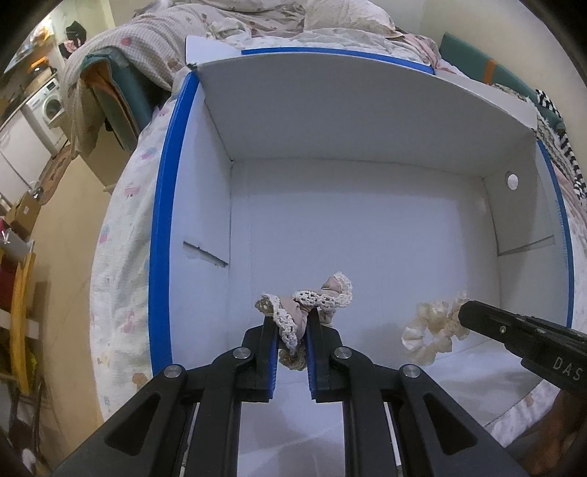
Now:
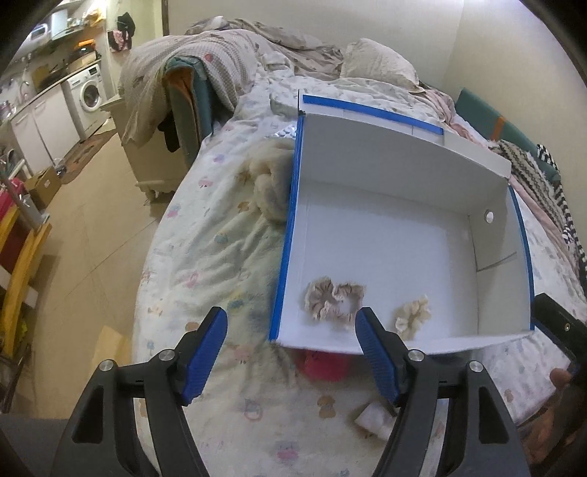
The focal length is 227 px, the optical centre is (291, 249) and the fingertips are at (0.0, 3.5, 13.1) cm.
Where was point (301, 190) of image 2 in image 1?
[233, 176]
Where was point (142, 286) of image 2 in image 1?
[91, 331]
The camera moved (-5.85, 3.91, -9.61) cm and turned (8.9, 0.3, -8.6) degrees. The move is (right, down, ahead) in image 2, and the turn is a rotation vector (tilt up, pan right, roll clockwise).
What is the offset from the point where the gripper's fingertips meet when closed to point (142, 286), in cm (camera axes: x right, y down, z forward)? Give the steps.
In image 1: (91, 331)
Lens distortion: too large to triangulate
Depth ≈ 26.5 cm
Right of the camera ≈ -20.7 cm
Down from the camera ≈ 5.2 cm
From the fingertips = (right, down, depth) − fingertips = (-20.7, 5.2, 26.5) − (0.0, 3.5, 13.1) = (-20.7, 1.7, 13.4) cm
Between the fingers? no
